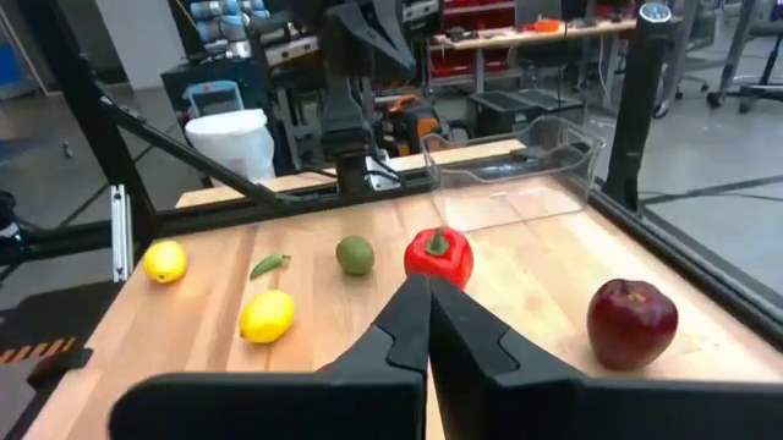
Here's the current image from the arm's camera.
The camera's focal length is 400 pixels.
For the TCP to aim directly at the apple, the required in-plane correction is 19.0 centimeters to the right and 13.6 centimeters down.
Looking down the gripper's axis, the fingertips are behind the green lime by 38.4 centimeters.
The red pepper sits 34.1 centimeters from the gripper's fingertips.
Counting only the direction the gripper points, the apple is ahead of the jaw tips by 19.2 centimeters.
